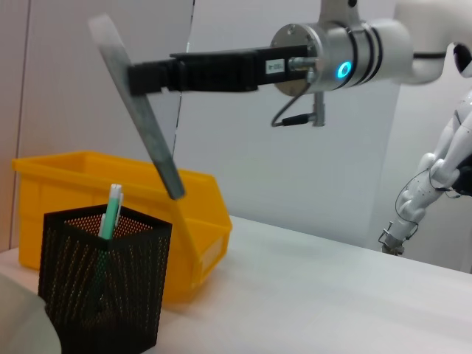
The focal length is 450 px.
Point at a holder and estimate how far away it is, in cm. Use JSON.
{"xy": [104, 283], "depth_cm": 32.1}
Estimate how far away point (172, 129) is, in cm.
87.9
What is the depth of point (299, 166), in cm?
83.3
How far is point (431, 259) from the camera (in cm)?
215.1
